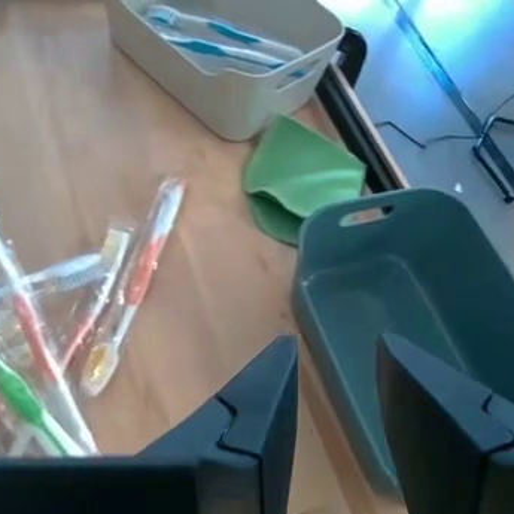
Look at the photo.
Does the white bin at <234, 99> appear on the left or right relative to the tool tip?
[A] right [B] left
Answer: [B] left
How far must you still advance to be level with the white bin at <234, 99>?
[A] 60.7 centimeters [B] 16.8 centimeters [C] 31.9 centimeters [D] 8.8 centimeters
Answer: [C] 31.9 centimeters
